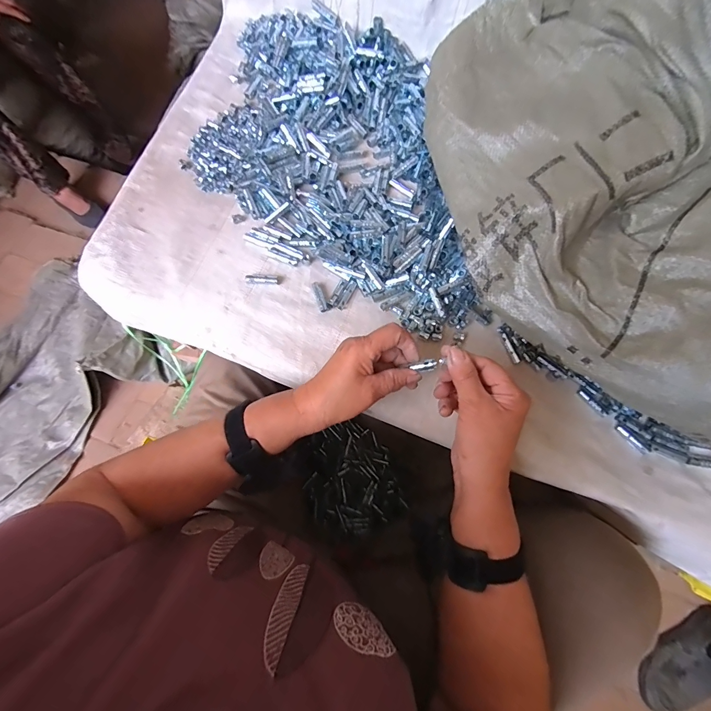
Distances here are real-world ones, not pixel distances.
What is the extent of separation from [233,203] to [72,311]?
2.315 ft

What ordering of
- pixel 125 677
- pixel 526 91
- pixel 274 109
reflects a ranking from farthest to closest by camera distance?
pixel 274 109 → pixel 526 91 → pixel 125 677

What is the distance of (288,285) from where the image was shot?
1.574 ft

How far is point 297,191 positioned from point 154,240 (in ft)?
0.67

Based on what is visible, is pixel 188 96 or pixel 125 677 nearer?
pixel 125 677

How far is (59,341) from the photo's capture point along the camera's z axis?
91.9cm

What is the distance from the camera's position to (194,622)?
0.835 feet

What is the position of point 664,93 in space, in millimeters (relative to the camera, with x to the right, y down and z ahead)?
(299, -253, 348)

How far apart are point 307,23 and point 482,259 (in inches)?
17.88

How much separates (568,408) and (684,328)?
0.489ft

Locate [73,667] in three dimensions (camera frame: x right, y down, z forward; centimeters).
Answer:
(-15.0, 16.6, 19.2)

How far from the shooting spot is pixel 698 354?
31.5 centimetres

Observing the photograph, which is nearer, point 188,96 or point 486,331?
point 486,331

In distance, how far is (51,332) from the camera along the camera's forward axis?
0.91m

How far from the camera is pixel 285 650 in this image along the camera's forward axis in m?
0.28

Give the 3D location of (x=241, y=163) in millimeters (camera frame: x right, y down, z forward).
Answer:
(-163, -274, 513)

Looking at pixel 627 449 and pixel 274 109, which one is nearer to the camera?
pixel 627 449

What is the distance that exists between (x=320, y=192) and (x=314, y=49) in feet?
0.72

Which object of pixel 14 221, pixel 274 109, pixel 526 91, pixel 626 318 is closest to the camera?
pixel 626 318

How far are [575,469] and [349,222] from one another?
409 millimetres

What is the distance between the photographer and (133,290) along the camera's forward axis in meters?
0.46

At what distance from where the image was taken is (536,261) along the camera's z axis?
38.8cm

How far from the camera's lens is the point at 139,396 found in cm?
88.0
